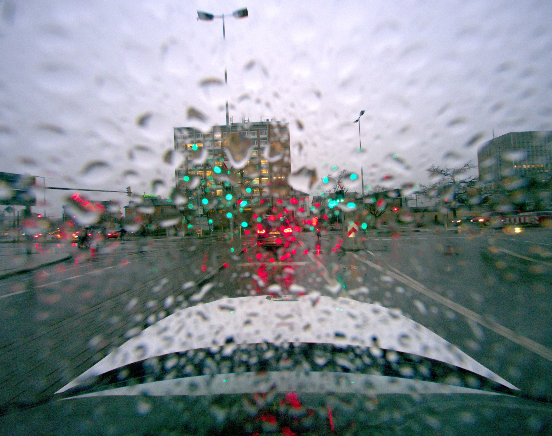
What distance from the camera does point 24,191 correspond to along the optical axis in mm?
15841

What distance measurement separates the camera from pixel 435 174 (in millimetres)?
46548

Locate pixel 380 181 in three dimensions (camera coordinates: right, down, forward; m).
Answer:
(4.77, -1.67, 9.77)

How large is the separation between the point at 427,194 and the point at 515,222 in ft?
92.0

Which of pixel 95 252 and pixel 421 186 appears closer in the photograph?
pixel 95 252

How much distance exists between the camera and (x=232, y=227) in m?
53.5

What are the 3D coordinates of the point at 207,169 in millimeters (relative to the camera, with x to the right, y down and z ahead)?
(-3596, -2333, 10271)

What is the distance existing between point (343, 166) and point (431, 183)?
44.3 m

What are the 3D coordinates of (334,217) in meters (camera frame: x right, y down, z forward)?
(2.78, 0.06, 10.47)

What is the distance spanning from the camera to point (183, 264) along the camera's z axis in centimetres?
675

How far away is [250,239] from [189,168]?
14.7 feet

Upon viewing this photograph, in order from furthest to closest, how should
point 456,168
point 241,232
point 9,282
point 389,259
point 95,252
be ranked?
1. point 456,168
2. point 95,252
3. point 241,232
4. point 389,259
5. point 9,282

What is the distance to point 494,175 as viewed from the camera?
2065 centimetres

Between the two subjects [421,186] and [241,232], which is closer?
[241,232]

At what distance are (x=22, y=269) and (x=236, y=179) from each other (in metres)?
9.29

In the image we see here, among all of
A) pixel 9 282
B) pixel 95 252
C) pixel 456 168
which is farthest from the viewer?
pixel 456 168

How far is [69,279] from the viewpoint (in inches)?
251

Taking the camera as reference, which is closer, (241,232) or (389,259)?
(389,259)

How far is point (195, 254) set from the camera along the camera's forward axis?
26239 millimetres

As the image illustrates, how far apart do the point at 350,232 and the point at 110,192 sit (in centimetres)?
2401

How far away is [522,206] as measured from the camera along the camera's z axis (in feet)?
158

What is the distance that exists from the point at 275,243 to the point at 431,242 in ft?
27.9

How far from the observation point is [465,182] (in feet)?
137
